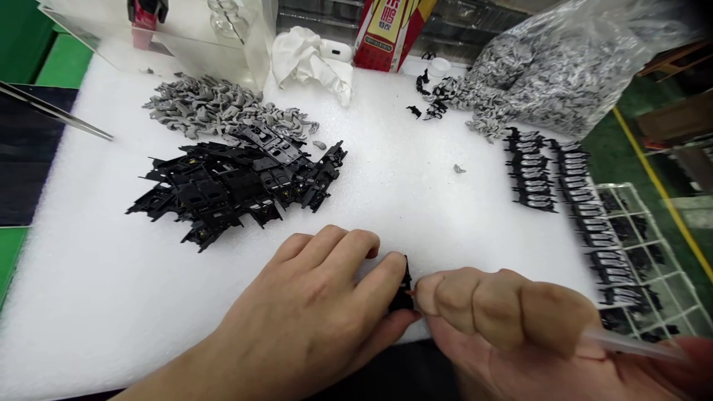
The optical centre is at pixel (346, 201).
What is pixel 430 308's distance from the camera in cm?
12.5

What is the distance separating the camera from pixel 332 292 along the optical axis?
0.102 metres

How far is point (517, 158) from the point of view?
220 mm

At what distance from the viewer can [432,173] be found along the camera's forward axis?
200 millimetres

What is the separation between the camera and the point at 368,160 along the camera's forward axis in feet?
0.624

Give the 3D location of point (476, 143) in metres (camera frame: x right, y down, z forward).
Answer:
(0.163, -0.096, 0.222)

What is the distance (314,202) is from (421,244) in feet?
0.394

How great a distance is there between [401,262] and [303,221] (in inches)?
3.68

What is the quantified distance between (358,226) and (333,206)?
0.035m

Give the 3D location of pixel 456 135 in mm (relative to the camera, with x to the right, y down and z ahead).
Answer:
(137, -109, 219)

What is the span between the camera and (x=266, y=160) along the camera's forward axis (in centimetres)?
14.4

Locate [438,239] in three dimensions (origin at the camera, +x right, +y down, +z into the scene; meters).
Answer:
(0.095, 0.052, 0.183)

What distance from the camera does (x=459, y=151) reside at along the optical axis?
0.703 feet

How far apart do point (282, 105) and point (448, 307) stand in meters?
0.271

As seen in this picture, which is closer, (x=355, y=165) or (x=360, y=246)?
(x=360, y=246)

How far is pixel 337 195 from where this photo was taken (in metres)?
0.176

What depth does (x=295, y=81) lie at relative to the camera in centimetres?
19.3

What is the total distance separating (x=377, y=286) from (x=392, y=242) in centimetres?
7.1

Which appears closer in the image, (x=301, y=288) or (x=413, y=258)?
(x=301, y=288)

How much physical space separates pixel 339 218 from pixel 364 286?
0.260 feet
